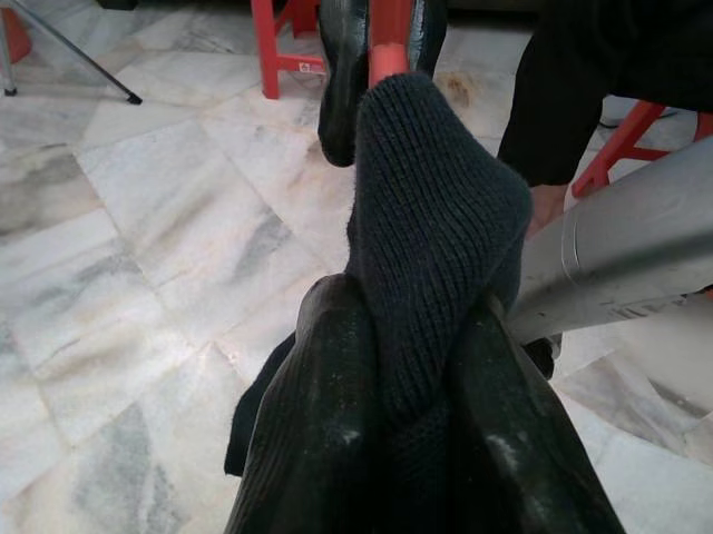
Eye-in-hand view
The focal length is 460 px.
Query: Between the point at (187,180) and the black garment at pixel (429,223), which is further from where the shot was taken?
Result: the point at (187,180)
Query: Give the depth of the point at (71,290) relative to the camera. Measure in cm. Roughly is fine.
Result: 98 cm
Query: Tell me how far it is between the point at (187,180) and the black garment at pixel (429,223). Measure in cm. Roughly is fine.
Result: 117 cm
Query: What depth does the camera see the point at (491,187) at? Measure in cm. Roughly is fine.
Result: 7 cm
Query: From this vantage point, how far off is the point at (423,250)? Measure in cm. Roughly is fine.
Result: 6 cm
